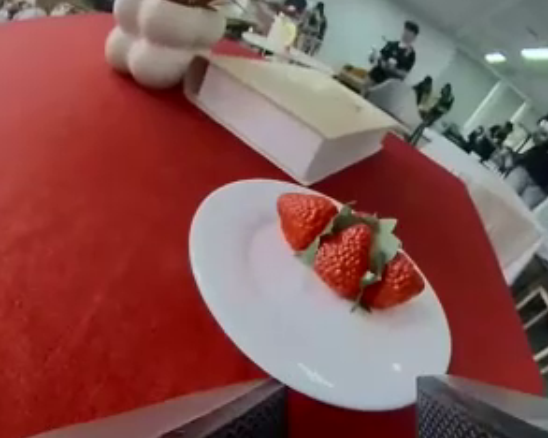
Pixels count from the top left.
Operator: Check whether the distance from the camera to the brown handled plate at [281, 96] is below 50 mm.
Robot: no brown handled plate in this image
